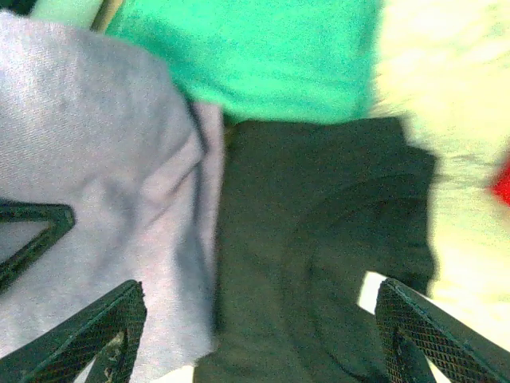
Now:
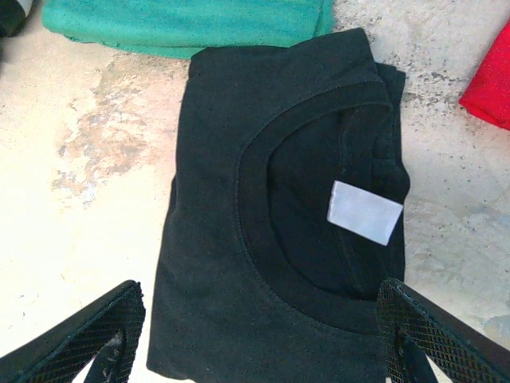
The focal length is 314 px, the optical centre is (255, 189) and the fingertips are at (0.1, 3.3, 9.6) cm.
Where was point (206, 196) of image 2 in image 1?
[252, 279]
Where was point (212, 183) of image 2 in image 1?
[257, 266]
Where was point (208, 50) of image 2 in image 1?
[252, 125]
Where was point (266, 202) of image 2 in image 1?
[308, 289]
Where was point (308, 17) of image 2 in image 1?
[348, 94]
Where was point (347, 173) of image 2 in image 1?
[381, 263]
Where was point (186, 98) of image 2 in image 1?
[232, 175]
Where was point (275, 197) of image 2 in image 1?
[316, 284]
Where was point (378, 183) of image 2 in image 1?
[410, 271]
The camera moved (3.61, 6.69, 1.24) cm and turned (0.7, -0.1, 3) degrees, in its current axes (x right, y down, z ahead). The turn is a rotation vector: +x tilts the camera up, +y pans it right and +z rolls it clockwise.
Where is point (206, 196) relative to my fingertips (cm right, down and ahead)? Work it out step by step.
Match in image 1: (252, 279)
Lens distortion: small
Corrected for the turn = (252, 279) rotated by (-0.7, 0.1, -3) degrees = (257, 283)
Shift in y = 283 − 196 = 87 px
Pixels from centre = 283 − 189 = 94 px
Depth = (focal length × move down − pixels from centre × move ahead) ÷ shift = (314 × 6.69 − 94 × 1.24) ÷ 87 = (2100.66 − 116.56) ÷ 87 = 1984.1 ÷ 87 = 22.8 cm
Right of the camera = (x − centre x) × depth ÷ focal length = (206 − 255) × 22.8 ÷ 314 = -3.6 cm
Down from the camera = (y − centre y) × depth ÷ focal length = (196 − 189) × 22.8 ÷ 314 = 0.5 cm
From the fingertips = (right, down, depth) − fingertips = (-3.6, 0.5, 22.8) − (0.1, 3.3, 9.6) = (-3.7, -2.8, 13.2) cm
Would closing now pinch that exact spot? no
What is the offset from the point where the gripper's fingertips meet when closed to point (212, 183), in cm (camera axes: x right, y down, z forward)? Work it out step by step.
Match in image 1: (257, 266)
Lens distortion: small
Corrected for the turn = (257, 266) rotated by (-0.7, 0.1, -3) degrees = (262, 270)
Shift in y = 270 − 183 = 87 px
Pixels from centre = 270 − 189 = 81 px
Depth = (focal length × move down − pixels from centre × move ahead) ÷ shift = (314 × 6.69 − 81 × 1.24) ÷ 87 = (2100.66 − 100.44) ÷ 87 = 2000.22 ÷ 87 = 23.0 cm
Right of the camera = (x − centre x) × depth ÷ focal length = (212 − 255) × 23.0 ÷ 314 = -3.1 cm
Down from the camera = (y − centre y) × depth ÷ focal length = (183 − 189) × 23.0 ÷ 314 = -0.4 cm
From the fingertips = (right, down, depth) − fingertips = (-3.1, -0.4, 23.0) − (0.1, 3.3, 9.6) = (-3.2, -3.7, 13.4) cm
Would closing now pinch that exact spot? no
